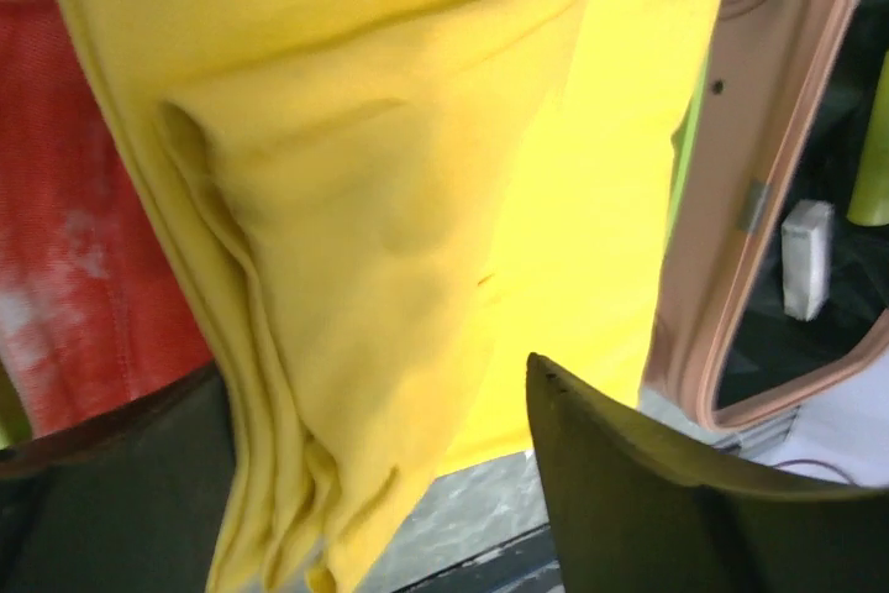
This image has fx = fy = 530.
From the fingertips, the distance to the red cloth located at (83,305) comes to 0.110 m.
